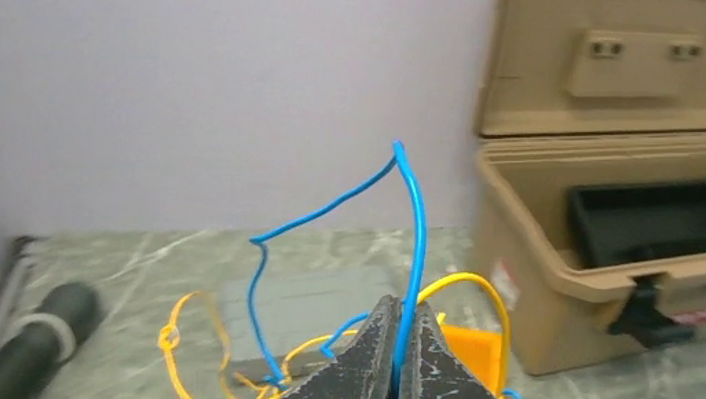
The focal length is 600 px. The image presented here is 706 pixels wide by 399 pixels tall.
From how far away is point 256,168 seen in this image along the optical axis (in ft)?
2.557

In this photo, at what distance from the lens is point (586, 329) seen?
0.594 meters

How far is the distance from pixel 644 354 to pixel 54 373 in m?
0.655

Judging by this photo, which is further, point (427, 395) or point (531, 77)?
point (531, 77)

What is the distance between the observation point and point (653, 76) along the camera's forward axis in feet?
2.396

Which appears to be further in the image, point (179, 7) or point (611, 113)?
point (611, 113)

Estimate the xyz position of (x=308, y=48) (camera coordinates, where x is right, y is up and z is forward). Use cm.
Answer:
(-4.7, 16.9, 69.8)

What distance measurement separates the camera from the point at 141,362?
0.636m

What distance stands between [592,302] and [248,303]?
350 millimetres

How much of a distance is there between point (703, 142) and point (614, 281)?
0.384m

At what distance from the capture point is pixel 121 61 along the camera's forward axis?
0.690 m

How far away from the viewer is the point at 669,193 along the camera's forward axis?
788mm

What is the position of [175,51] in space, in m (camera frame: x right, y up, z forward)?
(-0.189, 0.160, 0.689)

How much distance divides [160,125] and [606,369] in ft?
1.963

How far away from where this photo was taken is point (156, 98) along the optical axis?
718mm

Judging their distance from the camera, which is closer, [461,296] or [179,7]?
[179,7]

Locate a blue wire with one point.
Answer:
[420,231]

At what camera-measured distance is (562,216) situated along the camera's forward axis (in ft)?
2.542
